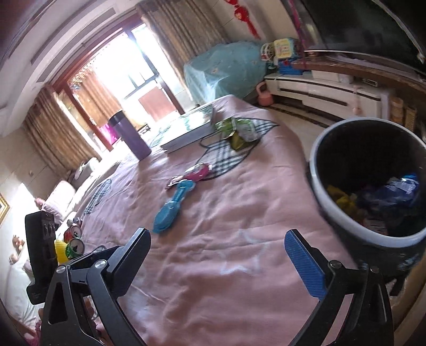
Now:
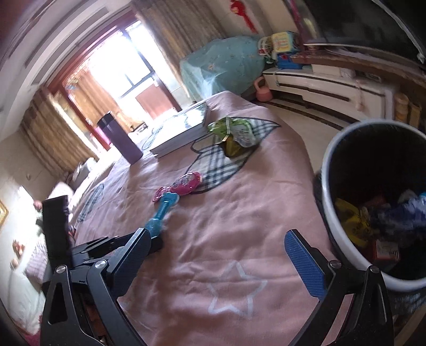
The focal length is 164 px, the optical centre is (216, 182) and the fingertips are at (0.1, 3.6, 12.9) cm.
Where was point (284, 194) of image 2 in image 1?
[281, 176]
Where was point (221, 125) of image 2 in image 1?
[227, 124]
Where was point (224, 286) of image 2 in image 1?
[233, 250]
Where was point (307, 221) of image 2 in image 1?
[299, 193]
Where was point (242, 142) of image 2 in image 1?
[246, 137]
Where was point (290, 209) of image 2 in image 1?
[286, 186]
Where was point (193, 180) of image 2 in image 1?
[203, 169]
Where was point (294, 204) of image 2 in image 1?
[289, 182]
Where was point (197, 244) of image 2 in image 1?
[208, 218]
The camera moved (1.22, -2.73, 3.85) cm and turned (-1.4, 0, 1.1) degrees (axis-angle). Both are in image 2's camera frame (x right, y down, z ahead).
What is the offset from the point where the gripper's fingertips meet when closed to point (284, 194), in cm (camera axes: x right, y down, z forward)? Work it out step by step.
In image 1: (281, 176)
Lens distortion: too large to triangulate
Estimated depth ≈ 15.8 cm
Right of the camera ≈ 7.0 cm
Down from the camera ≈ 1.3 cm
From the fingertips = (right, down, depth) - fingertips = (7.0, 1.3, 15.8) - (0.1, 3.6, 12.9) = (6.9, -2.3, 2.9) cm
Is that point where the fingertips would close? no
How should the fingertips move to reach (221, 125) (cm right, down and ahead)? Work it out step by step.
In image 1: (227, 124)
Lens distortion: small
Corrected for the turn = (227, 124) rotated by (1.4, 0, -1.1) degrees = (226, 119)
Shift in y = 119 - 125 = -6 px, too small to triangulate
Estimated depth ≈ 29.4 cm
Right of the camera ≈ 0.9 cm
Down from the camera ≈ -10.6 cm
From the fingertips = (right, down, depth) - fingertips = (0.9, -10.6, 29.4) - (0.1, 3.6, 12.9) = (0.8, -14.2, 16.5) cm
Is that point where the fingertips would close? no
